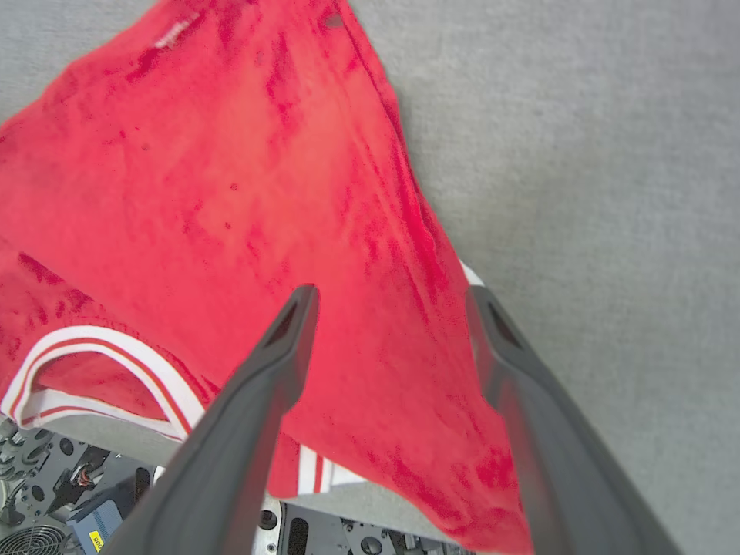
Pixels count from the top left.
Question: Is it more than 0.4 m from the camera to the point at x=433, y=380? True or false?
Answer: false

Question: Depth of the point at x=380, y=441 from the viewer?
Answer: approximately 0.174 m

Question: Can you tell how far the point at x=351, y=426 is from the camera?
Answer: approximately 0.176 m

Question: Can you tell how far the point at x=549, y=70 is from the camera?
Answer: approximately 0.153 m

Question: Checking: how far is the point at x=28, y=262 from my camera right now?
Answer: approximately 0.213 m

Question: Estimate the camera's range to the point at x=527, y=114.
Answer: approximately 0.156 m

